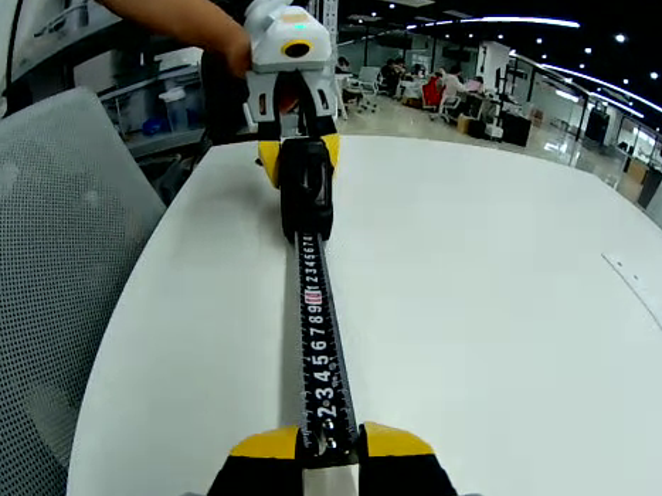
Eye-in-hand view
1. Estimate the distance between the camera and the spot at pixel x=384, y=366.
17.1 cm
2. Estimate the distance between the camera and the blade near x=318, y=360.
14.0 cm
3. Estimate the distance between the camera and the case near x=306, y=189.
24.5 cm
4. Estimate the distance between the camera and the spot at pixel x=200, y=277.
23.5 cm
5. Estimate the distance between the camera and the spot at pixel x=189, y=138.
97.1 cm
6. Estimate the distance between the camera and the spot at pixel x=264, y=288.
22.5 cm
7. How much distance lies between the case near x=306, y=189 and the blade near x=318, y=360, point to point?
14.9 cm
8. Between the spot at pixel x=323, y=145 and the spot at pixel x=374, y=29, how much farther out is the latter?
443.0 cm
